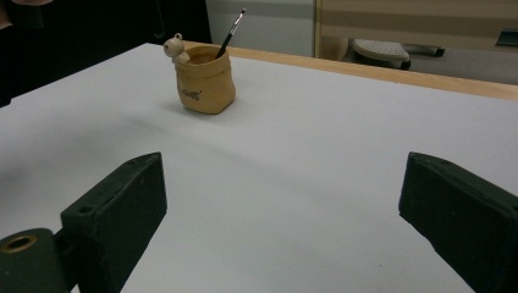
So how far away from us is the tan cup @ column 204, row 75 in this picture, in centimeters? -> 34.6 centimeters.
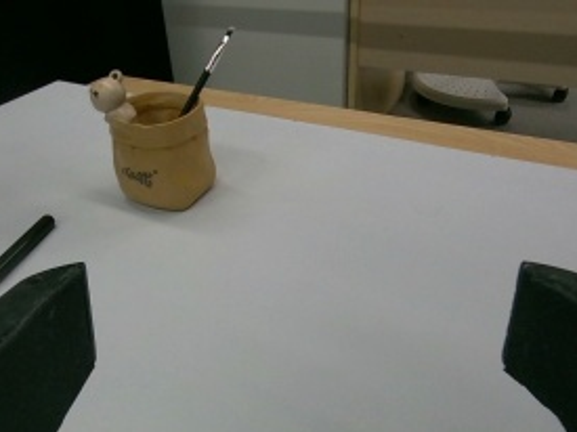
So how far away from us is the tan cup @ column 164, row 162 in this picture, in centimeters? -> 35.1 centimeters.
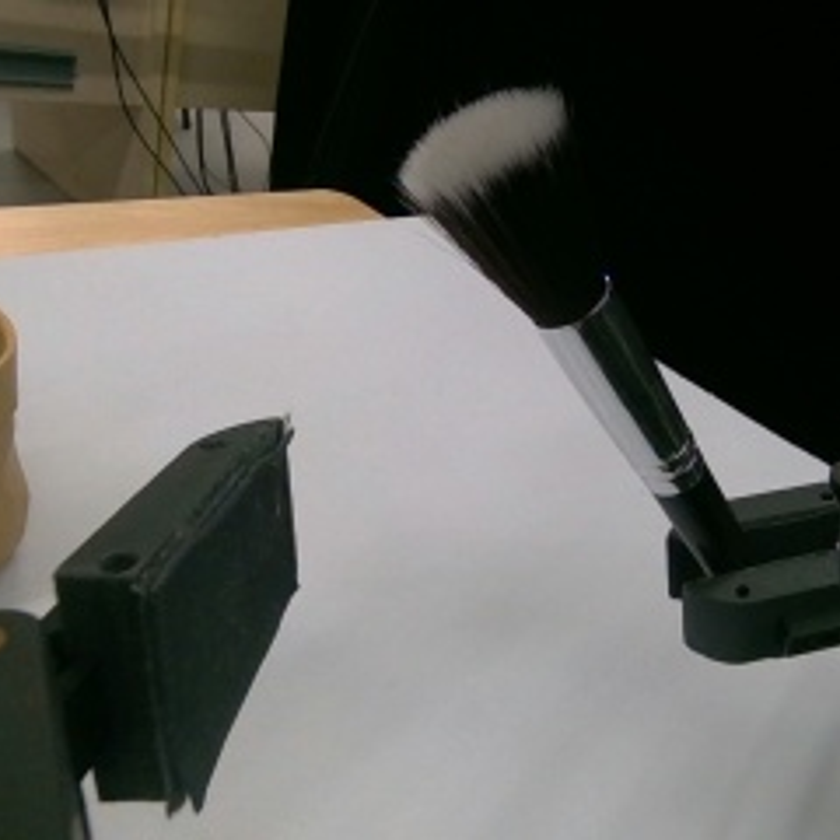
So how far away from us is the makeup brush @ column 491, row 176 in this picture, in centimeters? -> 9.8 centimeters.
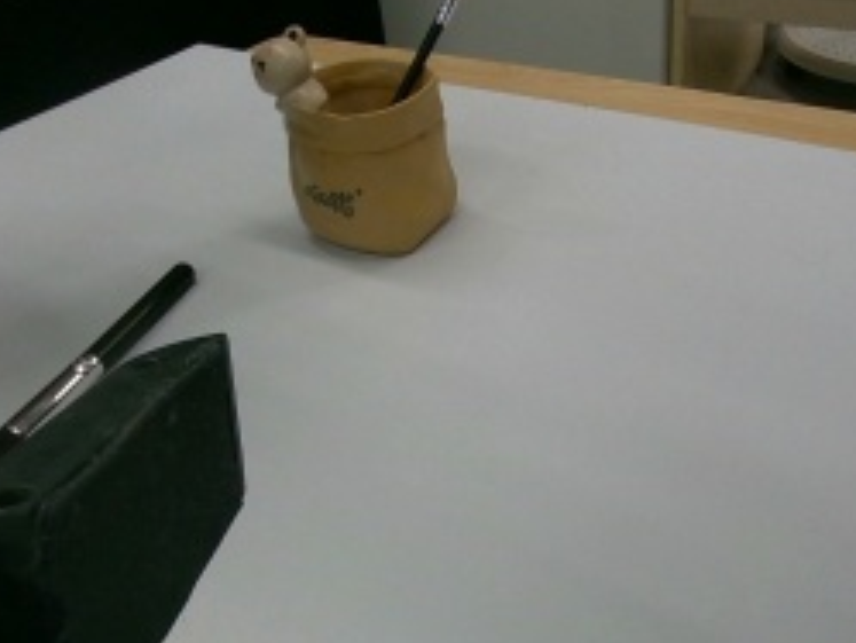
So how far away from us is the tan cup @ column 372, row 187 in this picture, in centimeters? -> 35.3 centimeters.
